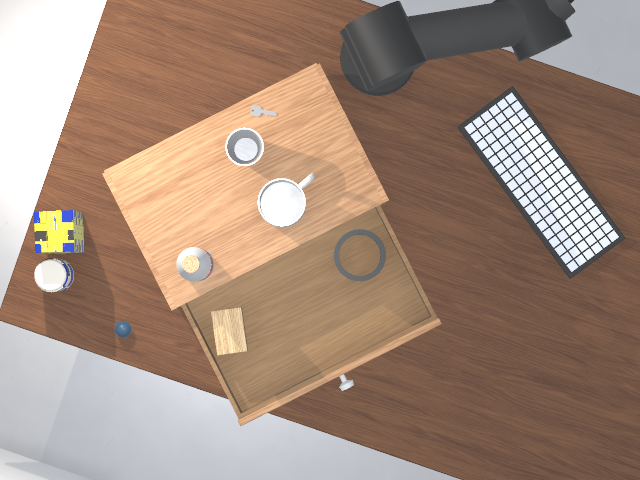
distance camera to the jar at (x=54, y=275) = 4.60 m.
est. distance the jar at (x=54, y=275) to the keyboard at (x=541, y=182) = 0.93 m.
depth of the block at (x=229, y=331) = 4.55 m.
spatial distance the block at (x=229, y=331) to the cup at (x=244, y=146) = 0.34 m.
